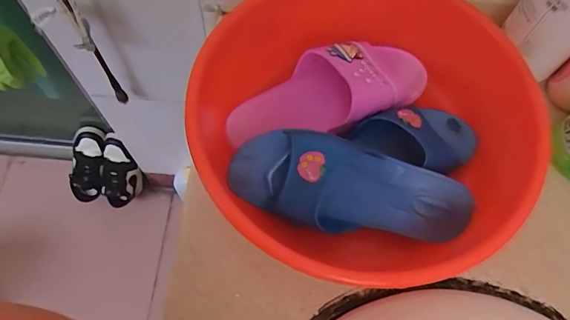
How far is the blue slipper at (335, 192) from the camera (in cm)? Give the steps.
Edges: (234, 153), (464, 229)
Actual size across the line of sight ≈ 23.0 cm
Size in pixels = √((464 - 234)² + (229 - 153)²) = 242 px
Focal length ≈ 440 px
Distance = focal length × actual size / size in pixels = 440 × 23.0 / 242 = 41.8 cm
